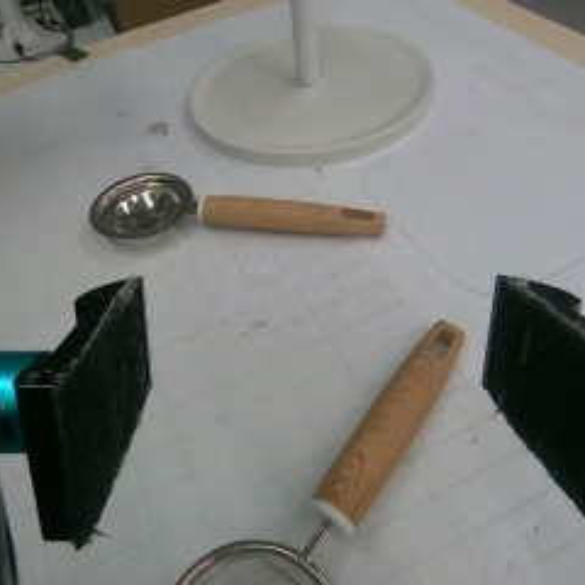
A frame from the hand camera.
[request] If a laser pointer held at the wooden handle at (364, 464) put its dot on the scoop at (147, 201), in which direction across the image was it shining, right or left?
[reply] left
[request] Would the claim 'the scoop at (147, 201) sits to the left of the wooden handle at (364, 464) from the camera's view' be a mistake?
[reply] no
